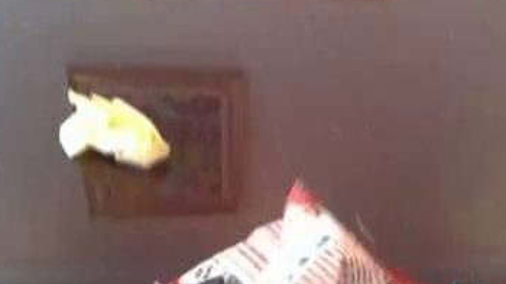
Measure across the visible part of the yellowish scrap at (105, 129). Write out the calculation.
Real span ≈ 8.1 cm
Edge pixels: (62, 122), (167, 141)
Apparent span = √((167 - 62)² + (141 - 122)²) = 107 px
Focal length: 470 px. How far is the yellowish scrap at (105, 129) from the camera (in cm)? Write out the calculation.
Distance = focal length · real span / apparent span = 470 · 8.1 / 107 = 35.6 cm
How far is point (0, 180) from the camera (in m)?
0.319
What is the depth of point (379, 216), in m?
0.337
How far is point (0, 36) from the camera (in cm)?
46.4
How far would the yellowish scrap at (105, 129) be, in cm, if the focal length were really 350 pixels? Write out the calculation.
Distance = focal length · real span / apparent span = 350 · 8.1 / 107 = 26.5 cm
